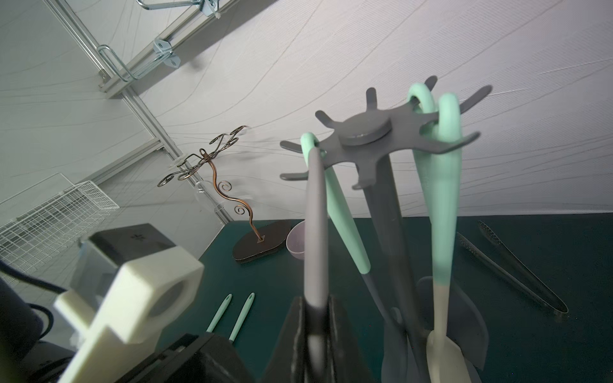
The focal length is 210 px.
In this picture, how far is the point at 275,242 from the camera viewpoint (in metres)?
0.69

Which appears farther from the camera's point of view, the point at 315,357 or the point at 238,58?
the point at 238,58

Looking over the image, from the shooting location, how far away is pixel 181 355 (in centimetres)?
13.5

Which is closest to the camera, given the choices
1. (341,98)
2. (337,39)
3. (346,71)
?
(337,39)

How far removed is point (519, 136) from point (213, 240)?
0.99 metres

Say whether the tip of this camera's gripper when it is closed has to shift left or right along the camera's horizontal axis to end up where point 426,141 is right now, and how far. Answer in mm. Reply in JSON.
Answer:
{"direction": "right", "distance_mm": 54}

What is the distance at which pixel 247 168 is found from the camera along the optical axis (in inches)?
27.59

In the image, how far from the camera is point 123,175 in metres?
0.66

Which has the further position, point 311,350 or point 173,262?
point 173,262

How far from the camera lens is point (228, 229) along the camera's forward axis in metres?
0.90

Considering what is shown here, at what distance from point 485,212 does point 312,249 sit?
0.58 metres

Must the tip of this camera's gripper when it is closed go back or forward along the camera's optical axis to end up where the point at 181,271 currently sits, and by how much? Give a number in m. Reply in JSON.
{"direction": "forward", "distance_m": 0.018}

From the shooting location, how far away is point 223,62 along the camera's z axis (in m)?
0.51

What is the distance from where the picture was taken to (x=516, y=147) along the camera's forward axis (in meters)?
0.41

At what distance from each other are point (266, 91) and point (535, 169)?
1.905ft

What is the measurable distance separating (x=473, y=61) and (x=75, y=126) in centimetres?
96.0

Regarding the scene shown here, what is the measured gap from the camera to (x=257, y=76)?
0.50 m

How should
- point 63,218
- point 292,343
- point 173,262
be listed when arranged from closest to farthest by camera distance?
point 292,343
point 173,262
point 63,218

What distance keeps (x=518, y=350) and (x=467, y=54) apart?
43.6 cm

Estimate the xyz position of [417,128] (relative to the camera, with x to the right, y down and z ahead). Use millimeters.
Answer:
(54, -28, 111)

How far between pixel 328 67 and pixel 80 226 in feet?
2.34

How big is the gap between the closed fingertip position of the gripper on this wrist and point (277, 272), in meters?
0.56

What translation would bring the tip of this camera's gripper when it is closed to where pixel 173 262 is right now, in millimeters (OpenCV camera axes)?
(-77, -12, 21)

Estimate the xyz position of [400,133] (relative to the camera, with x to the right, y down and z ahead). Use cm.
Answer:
(4.6, -2.6, 11.5)

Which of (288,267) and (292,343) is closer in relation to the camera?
(292,343)

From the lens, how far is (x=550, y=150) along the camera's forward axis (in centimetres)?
38.7

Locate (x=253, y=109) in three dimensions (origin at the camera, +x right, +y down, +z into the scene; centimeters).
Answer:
(-15.6, -18.6, 55.9)
